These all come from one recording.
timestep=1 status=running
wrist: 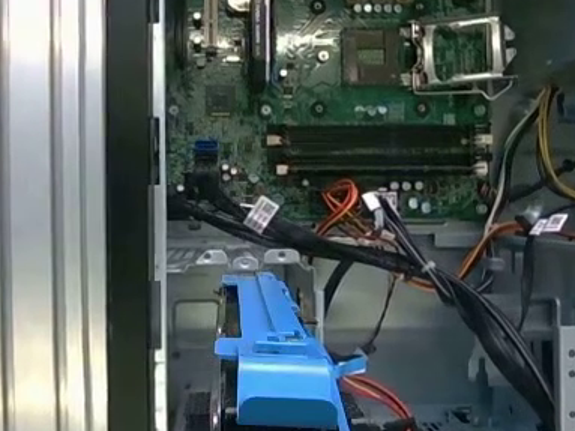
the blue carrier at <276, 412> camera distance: 111 mm
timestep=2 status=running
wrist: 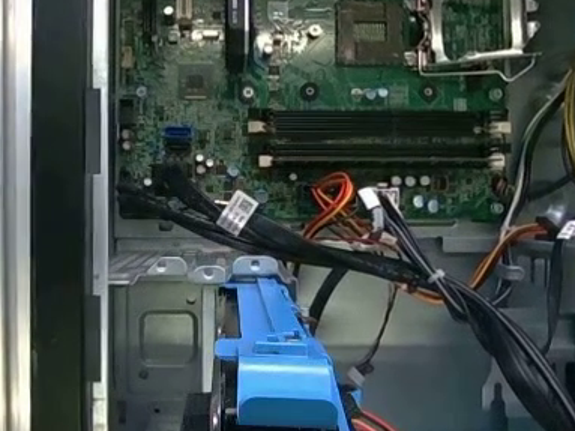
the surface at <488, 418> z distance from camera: 412 mm
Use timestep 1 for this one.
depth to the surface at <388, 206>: 409 mm
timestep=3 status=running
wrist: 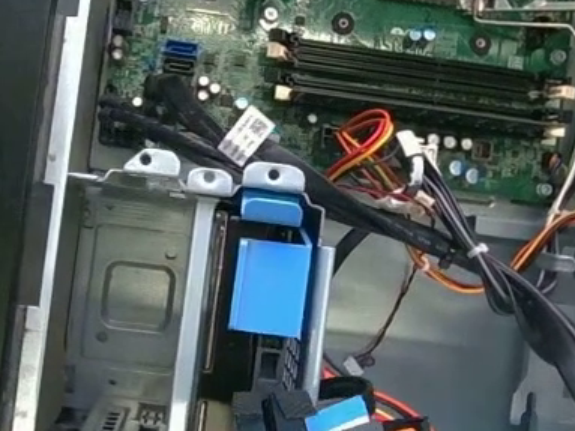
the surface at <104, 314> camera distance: 311 mm
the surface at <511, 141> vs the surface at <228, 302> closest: the surface at <228, 302>
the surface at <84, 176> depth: 161 mm
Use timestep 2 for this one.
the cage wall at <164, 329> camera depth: 381 mm
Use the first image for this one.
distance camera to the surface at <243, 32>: 426 mm
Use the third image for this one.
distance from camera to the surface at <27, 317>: 150 mm
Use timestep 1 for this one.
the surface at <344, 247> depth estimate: 375 mm
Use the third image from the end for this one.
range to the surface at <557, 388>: 312 mm
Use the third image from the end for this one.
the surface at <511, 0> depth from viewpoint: 429 mm
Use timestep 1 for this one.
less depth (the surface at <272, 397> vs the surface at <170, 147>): the surface at <272, 397>
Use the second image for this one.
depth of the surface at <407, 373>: 405 mm
